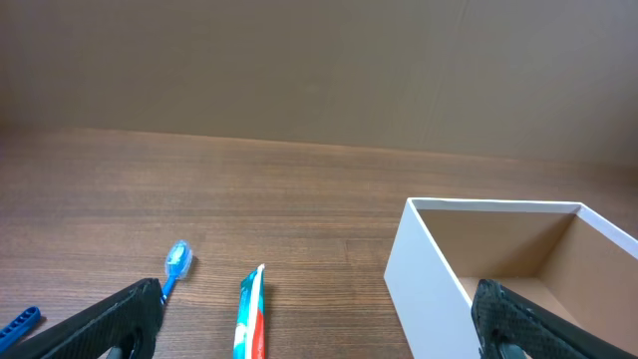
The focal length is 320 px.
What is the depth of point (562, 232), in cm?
33.1
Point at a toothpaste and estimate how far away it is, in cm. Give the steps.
Position in the image: (253, 325)
Endpoints: (238, 311), (263, 311)
Apparent size = 263 - 238 = 25 px
True size ≈ 2.0 cm
Distance = focal length × true size / apparent size = 320 × 2.0 / 25 = 25.6 cm
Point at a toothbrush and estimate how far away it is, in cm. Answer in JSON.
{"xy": [180, 253], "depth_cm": 31.0}
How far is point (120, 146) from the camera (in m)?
0.533
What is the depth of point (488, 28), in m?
0.541
